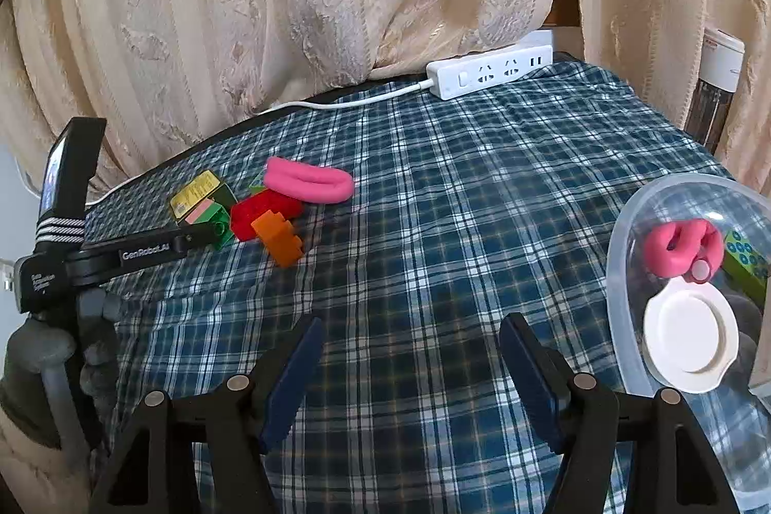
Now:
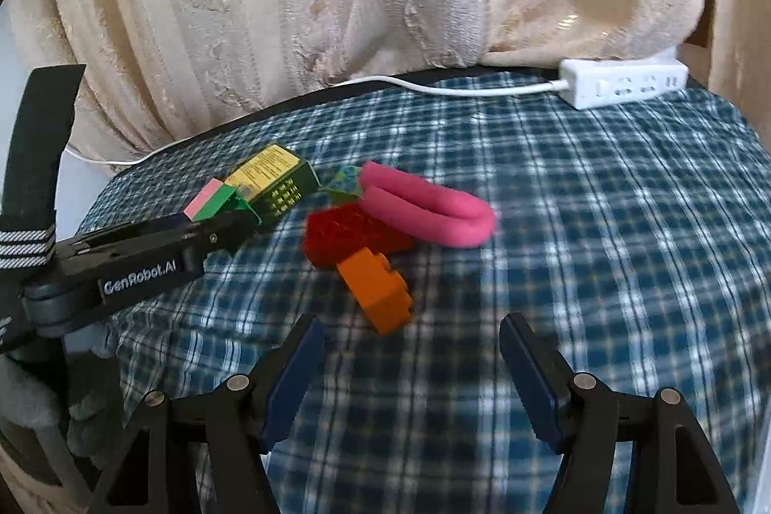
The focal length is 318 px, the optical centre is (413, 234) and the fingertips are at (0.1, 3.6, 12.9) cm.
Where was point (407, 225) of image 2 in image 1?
[294, 192]
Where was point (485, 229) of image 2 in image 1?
[347, 188]
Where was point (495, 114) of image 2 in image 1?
[376, 116]
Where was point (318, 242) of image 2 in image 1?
[243, 220]
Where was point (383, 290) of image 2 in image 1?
[276, 230]
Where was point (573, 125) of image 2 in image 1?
[437, 112]
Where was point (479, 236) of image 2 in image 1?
[342, 193]
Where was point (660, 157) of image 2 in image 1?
[511, 120]
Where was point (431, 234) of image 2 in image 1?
[310, 196]
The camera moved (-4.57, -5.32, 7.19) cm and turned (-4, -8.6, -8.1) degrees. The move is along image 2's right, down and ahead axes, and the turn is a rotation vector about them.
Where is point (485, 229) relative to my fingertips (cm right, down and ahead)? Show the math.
Same point in image 1: (347, 188)
Lens distortion: small
Corrected for the turn = (347, 188) rotated by (4, 8.6, 8.1) degrees = (404, 161)
Shift in x = 404 - 485 = -81 px
Pixels from centre = 404 - 413 = -9 px
Depth = (focal length * move right - pixels from centre * move ahead) / shift = (318 * (-4.57) - (-9) * 7.19) / (-81) = (-1453.26 - (-64.71)) / (-81) = -1388.55 / (-81) = 17.1 cm
Right of the camera = (x - centre x) * depth / focal length = (485 - 413) * 17.1 / 318 = 3.9 cm
Down from the camera = (y - centre y) * depth / focal length = (229 - 234) * 17.1 / 318 = -0.3 cm
From the fingertips = (right, down, depth) - fingertips = (3.9, -0.3, 17.1) - (0.1, 3.6, 12.9) = (3.8, -3.9, 4.2) cm
Between the fingers? no
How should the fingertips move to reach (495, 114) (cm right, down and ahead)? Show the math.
Same point in image 1: (376, 116)
Lens distortion: too large to triangulate
Estimated depth: about 27.3 cm
Right of the camera: about 7.6 cm
Down from the camera: about -11.1 cm
From the fingertips = (right, down, depth) - fingertips = (7.6, -11.1, 27.3) - (0.1, 3.6, 12.9) = (7.5, -14.7, 14.4) cm
Between the fingers? no
